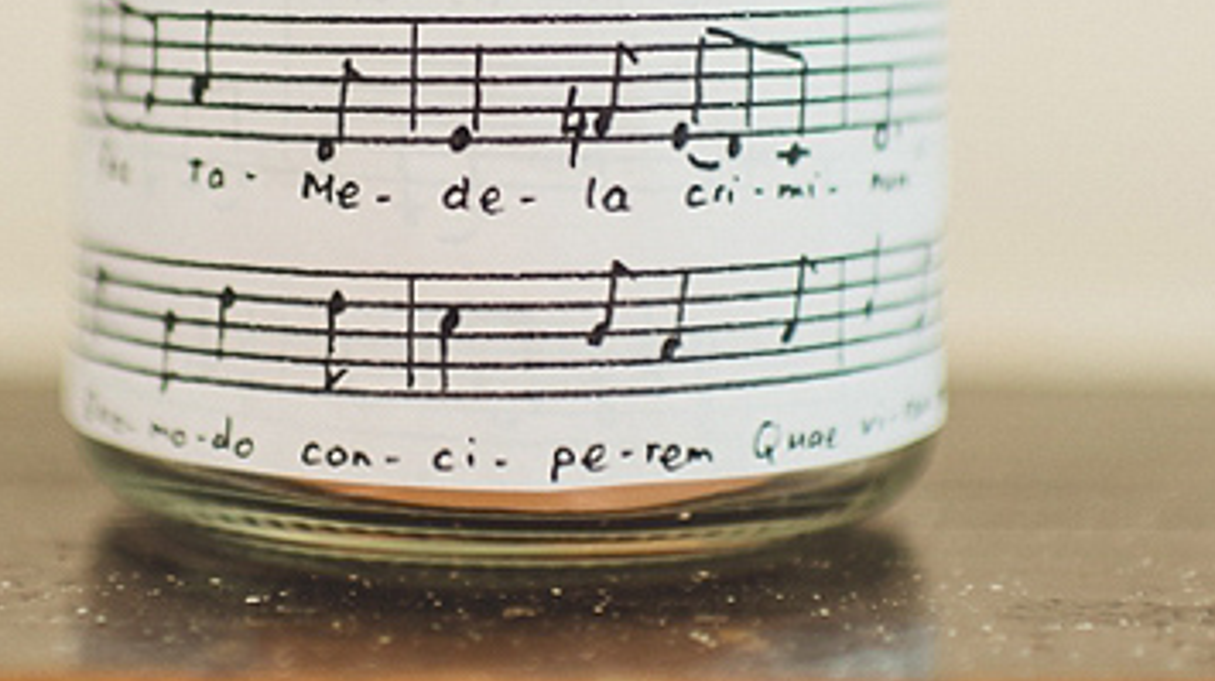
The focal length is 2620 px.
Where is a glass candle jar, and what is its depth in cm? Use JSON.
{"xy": [504, 148], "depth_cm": 21.8}
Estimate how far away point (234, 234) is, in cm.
22.6
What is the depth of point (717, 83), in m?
0.222
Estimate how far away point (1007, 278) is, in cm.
34.0
